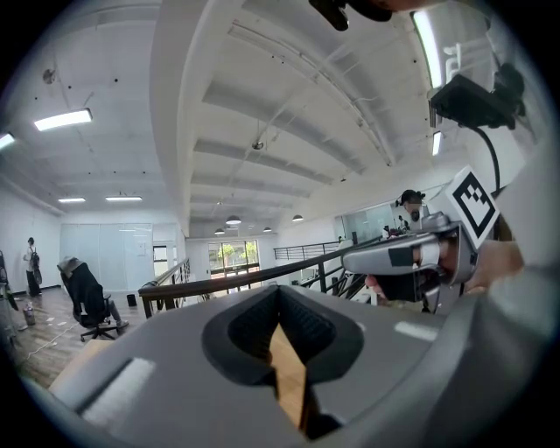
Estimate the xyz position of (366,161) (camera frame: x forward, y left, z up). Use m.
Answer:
(3.847, -3.047, 2.171)

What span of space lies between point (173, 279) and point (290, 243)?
582.7 cm

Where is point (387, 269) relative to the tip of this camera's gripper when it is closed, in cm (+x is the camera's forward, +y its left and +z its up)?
(-0.3, -10.2, 0.6)

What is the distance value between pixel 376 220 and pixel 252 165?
581.8 cm

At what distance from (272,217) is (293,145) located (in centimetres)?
433.9

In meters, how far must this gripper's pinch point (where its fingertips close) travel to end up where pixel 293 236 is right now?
6.729

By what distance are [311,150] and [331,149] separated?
1.812 feet

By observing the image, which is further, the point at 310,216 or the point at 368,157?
the point at 310,216

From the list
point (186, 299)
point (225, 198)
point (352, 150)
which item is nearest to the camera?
point (186, 299)

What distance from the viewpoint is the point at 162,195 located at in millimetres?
3708

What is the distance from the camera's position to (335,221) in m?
5.757

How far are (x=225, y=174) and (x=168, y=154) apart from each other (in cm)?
318.9

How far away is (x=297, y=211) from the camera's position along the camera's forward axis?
664.4cm

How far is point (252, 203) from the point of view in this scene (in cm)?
576.3

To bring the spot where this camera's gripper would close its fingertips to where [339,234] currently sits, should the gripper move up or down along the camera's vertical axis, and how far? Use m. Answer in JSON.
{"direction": "down", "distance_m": 0.432}

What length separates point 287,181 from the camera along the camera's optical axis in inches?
195.91

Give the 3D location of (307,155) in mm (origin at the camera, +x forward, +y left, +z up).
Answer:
(3523, -836, 1986)

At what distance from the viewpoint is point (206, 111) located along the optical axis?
1.741 meters

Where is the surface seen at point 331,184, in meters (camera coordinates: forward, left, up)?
(5.315, -2.256, 1.699)

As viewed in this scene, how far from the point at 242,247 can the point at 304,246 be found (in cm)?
312.0

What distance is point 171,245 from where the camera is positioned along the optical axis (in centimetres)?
423.6

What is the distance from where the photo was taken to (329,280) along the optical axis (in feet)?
11.132

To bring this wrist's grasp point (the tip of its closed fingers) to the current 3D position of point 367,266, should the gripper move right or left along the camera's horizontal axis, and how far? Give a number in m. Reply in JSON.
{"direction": "right", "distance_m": 0.090}

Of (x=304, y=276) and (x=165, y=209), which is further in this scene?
(x=304, y=276)

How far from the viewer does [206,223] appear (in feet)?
20.348

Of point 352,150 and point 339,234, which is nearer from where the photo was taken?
point 352,150

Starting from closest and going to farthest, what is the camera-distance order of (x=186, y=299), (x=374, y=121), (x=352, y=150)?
1. (x=374, y=121)
2. (x=186, y=299)
3. (x=352, y=150)
